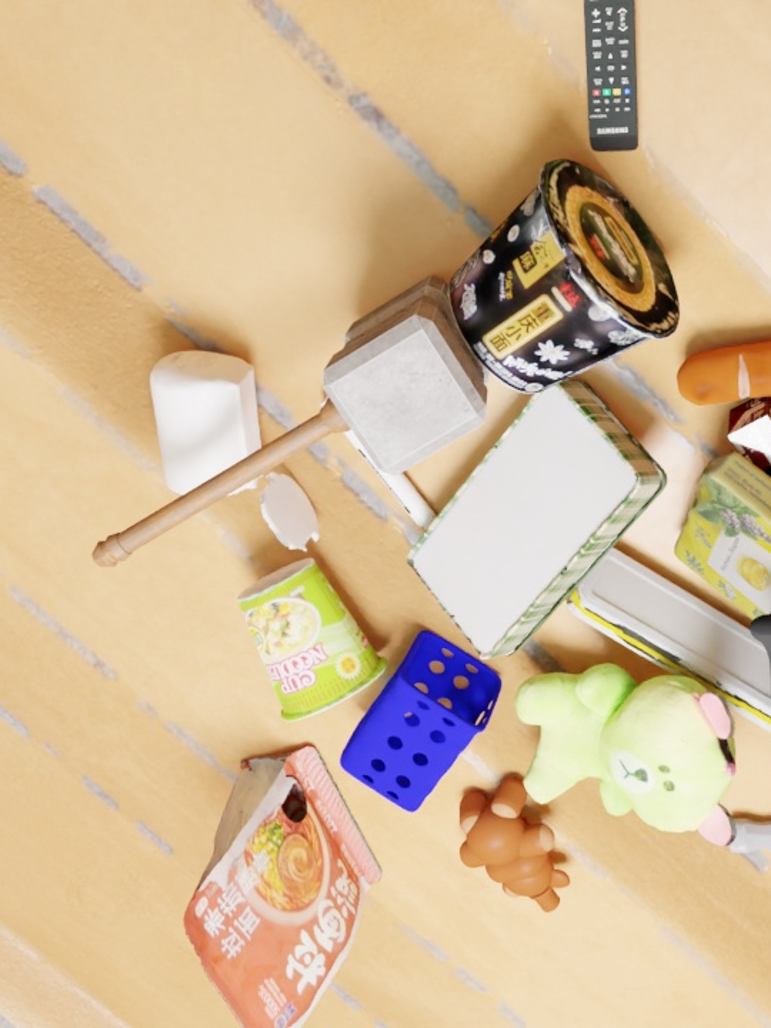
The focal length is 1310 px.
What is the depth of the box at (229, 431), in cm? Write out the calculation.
Opposite edges: (203, 350), (287, 549)
Real size ~ 16.8 cm
Size in the image = sqrt((287 - 203)**2 + (549 - 350)**2) = 216 px
Distance = focal length * real size / size in the image = 1310 * 16.8 / 216 = 101.9 cm
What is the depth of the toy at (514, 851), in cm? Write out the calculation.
Opposite edges: (502, 776), (551, 913)
Real size ~ 12.9 cm
Size in the image = sqrt((551 - 502)**2 + (913 - 776)**2) = 145 px
Distance = focal length * real size / size in the image = 1310 * 12.9 / 145 = 116.5 cm
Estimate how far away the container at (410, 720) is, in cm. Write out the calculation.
Opposite edges: (469, 653), (377, 793)
Real size ~ 14.1 cm
Size in the image = sqrt((469 - 377)**2 + (793 - 653)**2) = 168 px
Distance = focal length * real size / size in the image = 1310 * 14.1 / 168 = 109.9 cm
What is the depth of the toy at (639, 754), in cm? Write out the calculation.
Opposite edges: (516, 715), (736, 766)
Real size ~ 17.9 cm
Size in the image = sqrt((736 - 516)**2 + (766 - 715)**2) = 226 px
Distance = focal length * real size / size in the image = 1310 * 17.9 / 226 = 103.8 cm
